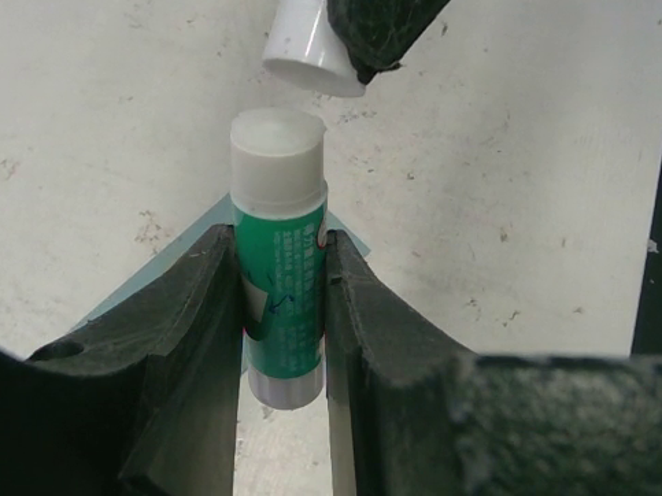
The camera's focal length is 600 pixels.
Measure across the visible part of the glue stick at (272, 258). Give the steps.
Actual size ≈ 1.7 cm
Edges: (239, 258), (322, 258)
Size in the image = 322 - 239 = 83 px
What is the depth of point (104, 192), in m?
0.475
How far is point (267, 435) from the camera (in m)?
0.390
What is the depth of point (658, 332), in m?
0.400
